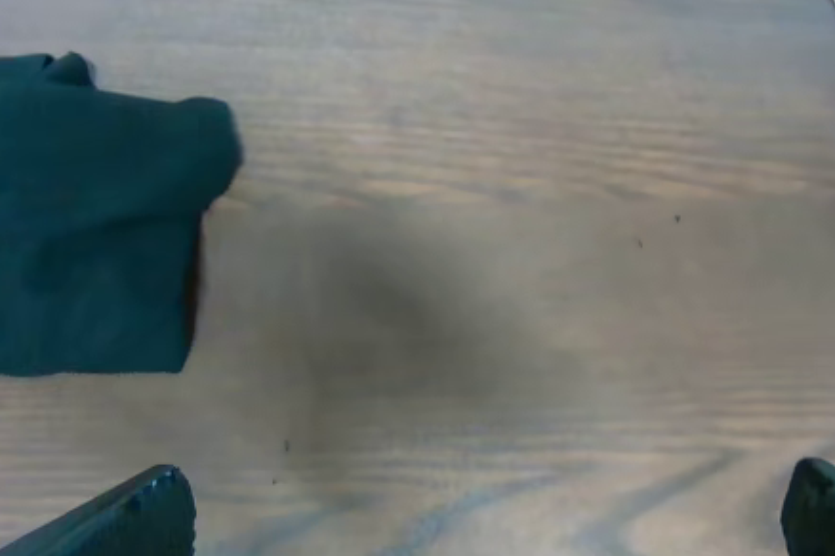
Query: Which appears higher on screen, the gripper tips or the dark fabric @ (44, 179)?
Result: The dark fabric @ (44, 179)
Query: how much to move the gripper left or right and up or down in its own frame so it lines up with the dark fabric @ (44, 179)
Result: Left 9.0 inches, down 1.0 inches
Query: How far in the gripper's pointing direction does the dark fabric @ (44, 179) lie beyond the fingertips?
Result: Around 9.6 inches
